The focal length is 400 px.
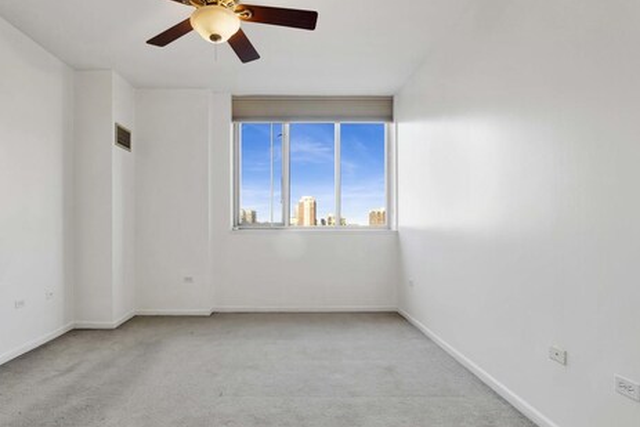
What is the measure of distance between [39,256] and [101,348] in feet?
3.38

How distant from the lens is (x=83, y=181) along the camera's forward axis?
159 inches

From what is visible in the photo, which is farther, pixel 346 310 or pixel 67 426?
pixel 346 310

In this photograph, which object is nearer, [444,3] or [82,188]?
[444,3]

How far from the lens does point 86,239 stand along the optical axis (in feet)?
13.2

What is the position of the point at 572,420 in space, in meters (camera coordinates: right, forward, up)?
(1.19, 1.95, -0.99)

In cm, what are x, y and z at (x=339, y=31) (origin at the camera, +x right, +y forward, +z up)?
(15, 339, 152)

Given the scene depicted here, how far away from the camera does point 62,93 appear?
3844 mm

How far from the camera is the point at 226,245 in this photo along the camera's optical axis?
489cm

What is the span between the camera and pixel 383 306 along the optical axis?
5034mm

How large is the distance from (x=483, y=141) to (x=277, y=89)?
270 centimetres

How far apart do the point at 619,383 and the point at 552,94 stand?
1.38m

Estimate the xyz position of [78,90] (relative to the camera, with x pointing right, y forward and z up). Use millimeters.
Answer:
(-2584, 4061, 1305)

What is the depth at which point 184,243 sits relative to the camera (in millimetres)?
4667

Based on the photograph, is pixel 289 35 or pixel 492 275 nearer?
pixel 492 275

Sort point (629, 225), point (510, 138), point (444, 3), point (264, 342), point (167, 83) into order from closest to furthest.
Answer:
point (629, 225), point (510, 138), point (444, 3), point (264, 342), point (167, 83)

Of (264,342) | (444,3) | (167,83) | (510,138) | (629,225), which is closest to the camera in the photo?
(629,225)

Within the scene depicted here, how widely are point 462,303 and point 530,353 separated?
905 mm

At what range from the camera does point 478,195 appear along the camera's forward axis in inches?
116

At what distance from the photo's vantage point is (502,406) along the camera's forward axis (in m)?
2.41

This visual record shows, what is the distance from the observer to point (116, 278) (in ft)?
13.6

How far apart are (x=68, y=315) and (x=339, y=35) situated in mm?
3804

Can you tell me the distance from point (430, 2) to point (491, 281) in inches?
80.3
